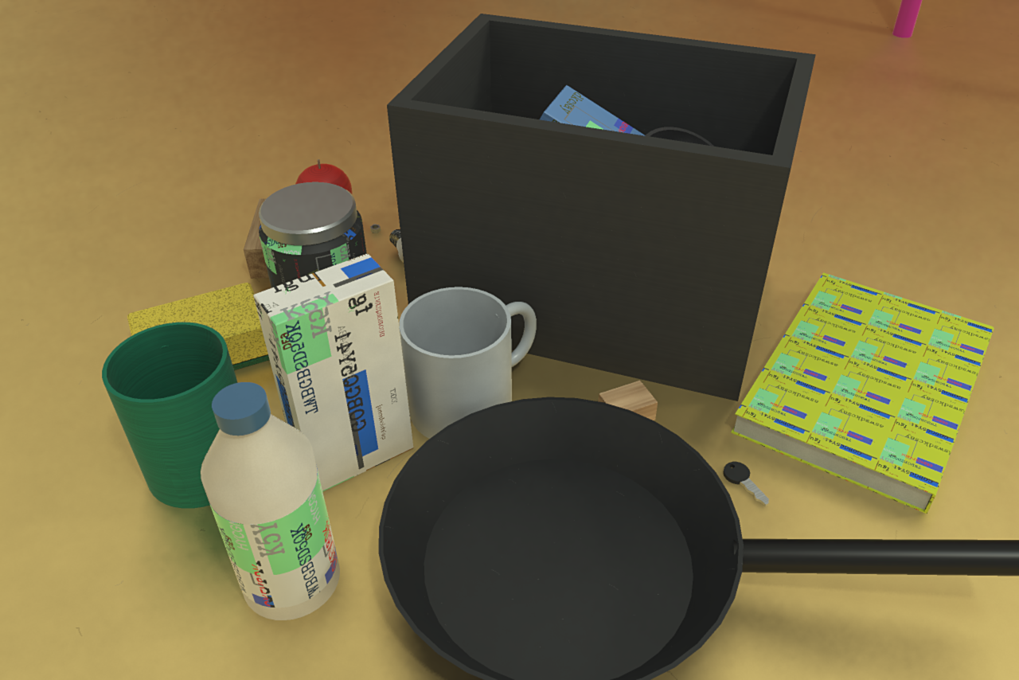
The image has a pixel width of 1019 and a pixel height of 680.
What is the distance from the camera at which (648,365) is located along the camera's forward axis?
0.737 metres

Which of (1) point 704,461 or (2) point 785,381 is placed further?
(2) point 785,381

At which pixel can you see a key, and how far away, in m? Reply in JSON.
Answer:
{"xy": [743, 479], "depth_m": 0.660}

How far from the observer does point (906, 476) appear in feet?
2.090

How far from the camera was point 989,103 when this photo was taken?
114.5 cm

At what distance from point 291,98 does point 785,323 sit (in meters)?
0.731

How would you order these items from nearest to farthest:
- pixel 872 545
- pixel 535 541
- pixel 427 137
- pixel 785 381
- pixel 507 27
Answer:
pixel 872 545 → pixel 535 541 → pixel 427 137 → pixel 785 381 → pixel 507 27

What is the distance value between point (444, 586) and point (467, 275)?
0.270 meters

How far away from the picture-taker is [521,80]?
0.819m

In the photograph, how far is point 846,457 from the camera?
0.651 meters

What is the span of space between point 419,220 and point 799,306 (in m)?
0.370

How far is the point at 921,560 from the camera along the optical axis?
0.536m

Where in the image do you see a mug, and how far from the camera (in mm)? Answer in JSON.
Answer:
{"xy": [175, 420], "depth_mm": 590}

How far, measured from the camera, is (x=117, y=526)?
25.04 inches

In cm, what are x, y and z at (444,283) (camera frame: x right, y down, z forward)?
(-5.6, -5.0, 75.7)

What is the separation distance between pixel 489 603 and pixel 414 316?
231 mm

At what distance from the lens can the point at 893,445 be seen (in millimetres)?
660

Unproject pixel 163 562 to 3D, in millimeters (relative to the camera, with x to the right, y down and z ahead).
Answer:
(-243, 156, 612)

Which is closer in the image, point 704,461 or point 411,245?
point 704,461
